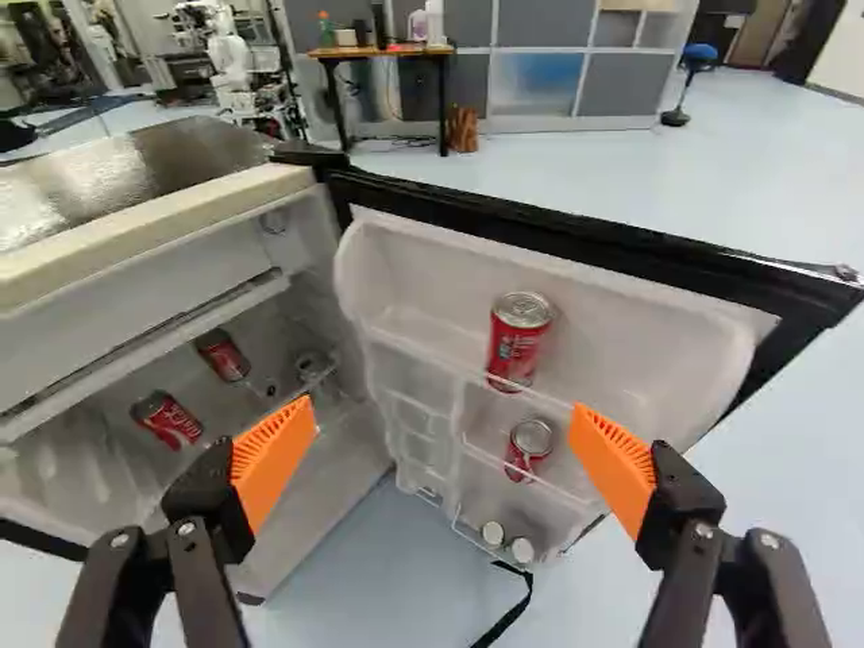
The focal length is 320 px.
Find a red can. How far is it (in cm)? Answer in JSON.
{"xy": [519, 339], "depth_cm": 30.3}
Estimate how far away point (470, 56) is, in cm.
276.7
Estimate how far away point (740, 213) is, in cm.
201.9
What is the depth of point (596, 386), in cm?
33.2
